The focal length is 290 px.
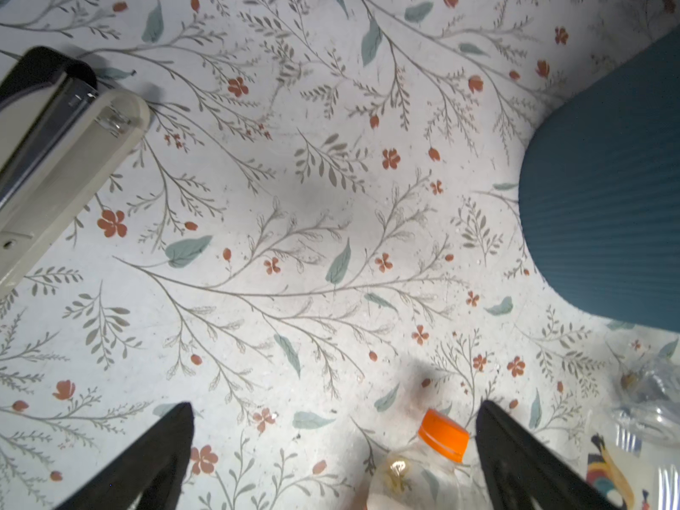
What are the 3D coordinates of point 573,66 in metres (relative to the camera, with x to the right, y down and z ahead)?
(0.224, -0.170, 0.280)

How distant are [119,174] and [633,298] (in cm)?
36.2

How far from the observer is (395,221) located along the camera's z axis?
0.235 meters

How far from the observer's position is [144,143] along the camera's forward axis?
0.199 metres

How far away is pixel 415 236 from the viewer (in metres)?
0.238

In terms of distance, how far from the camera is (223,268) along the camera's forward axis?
20.5cm

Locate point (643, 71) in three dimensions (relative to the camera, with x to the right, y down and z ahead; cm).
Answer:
(18.9, -10.7, 18.3)

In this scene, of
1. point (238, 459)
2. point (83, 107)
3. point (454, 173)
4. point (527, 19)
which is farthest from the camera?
point (527, 19)

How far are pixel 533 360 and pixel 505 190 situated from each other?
14.2 cm

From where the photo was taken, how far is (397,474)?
0.738 ft

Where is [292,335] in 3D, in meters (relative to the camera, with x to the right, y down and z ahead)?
(-0.036, 0.056, 0.213)

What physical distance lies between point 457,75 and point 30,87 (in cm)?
30.3

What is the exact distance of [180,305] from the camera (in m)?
0.198

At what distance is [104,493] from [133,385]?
16.2 cm

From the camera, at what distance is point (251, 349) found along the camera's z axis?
0.207 metres

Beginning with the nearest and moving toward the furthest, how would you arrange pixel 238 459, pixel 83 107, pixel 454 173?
pixel 83 107 → pixel 238 459 → pixel 454 173

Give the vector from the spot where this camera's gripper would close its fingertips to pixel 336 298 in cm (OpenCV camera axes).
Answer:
(0.0, -2.0, 12.8)

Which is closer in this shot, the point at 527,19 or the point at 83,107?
the point at 83,107

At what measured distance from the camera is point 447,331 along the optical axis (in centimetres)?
23.9

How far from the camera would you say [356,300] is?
0.225m

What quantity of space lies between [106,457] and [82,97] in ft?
0.704

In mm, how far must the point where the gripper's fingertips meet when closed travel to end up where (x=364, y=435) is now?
151

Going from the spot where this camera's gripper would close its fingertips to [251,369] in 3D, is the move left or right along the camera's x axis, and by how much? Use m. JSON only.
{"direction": "left", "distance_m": 0.061}

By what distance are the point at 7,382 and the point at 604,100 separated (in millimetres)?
432

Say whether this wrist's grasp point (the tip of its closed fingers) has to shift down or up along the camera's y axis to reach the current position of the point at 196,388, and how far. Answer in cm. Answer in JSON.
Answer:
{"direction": "down", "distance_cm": 3.6}

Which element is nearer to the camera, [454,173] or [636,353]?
[454,173]

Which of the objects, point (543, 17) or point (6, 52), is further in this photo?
point (543, 17)
